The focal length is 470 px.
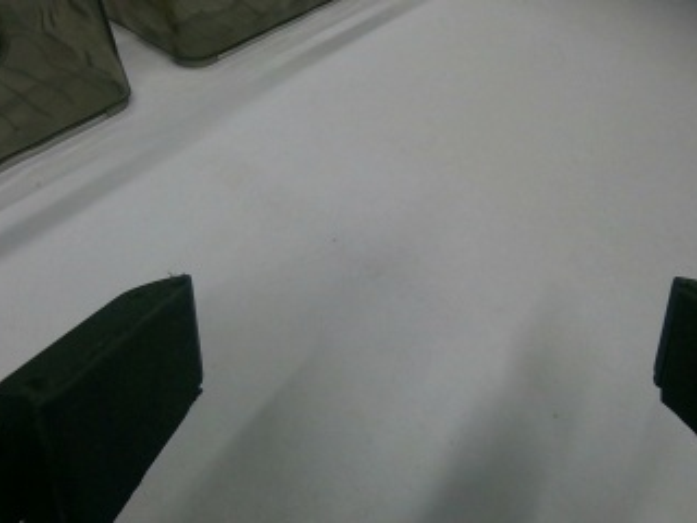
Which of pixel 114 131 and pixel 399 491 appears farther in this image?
pixel 114 131

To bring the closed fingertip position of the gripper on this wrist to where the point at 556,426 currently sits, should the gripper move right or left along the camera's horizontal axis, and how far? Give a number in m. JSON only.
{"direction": "right", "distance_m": 0.036}

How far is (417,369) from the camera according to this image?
12.8 centimetres

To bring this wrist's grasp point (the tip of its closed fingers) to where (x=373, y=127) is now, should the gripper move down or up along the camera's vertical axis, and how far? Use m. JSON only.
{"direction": "up", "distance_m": 0.060}

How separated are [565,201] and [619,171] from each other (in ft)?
0.113

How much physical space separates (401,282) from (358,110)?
0.277 ft

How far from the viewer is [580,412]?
0.403ft

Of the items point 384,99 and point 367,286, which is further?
point 384,99

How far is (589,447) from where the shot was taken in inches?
4.63

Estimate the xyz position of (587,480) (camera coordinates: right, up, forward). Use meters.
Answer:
(0.060, -0.055, 0.113)

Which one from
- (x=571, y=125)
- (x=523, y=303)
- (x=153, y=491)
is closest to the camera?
(x=153, y=491)

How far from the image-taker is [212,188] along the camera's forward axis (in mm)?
163

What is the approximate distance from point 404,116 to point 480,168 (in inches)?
1.56

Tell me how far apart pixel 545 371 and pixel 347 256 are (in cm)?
6.8

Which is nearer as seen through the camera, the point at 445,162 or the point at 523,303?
the point at 523,303

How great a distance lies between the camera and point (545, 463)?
0.376 ft

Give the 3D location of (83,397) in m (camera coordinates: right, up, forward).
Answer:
(-0.031, -0.016, 0.059)

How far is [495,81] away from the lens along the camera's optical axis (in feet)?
0.699

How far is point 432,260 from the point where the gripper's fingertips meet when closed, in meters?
0.039

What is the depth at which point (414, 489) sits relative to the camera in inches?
4.34

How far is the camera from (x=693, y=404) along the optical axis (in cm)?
7.5

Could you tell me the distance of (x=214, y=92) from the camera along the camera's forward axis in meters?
0.193

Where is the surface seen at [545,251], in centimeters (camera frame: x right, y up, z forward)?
(6.7, 0.3, 15.5)

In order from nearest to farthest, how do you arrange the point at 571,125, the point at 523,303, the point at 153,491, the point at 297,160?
the point at 153,491, the point at 523,303, the point at 297,160, the point at 571,125

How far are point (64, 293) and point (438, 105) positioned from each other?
0.153 metres

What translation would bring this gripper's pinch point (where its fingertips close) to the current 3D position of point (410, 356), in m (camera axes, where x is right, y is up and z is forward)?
(-0.001, -0.019, 0.018)
